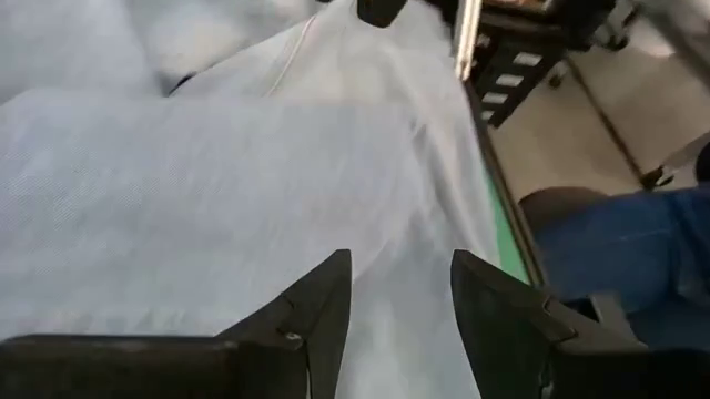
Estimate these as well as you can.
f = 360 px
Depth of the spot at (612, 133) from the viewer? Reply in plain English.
Roughly 198.1 cm.

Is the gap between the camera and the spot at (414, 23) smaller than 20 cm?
no

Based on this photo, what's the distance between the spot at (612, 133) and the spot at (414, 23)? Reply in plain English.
Best guess: 204.2 cm.

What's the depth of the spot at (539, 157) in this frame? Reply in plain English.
Around 171.4 cm.

